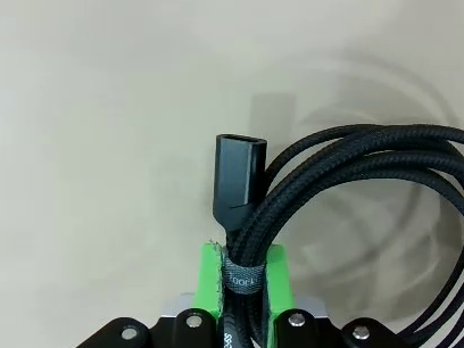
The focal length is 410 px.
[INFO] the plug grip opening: 1.6 cm.
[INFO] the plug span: 3.4 cm.
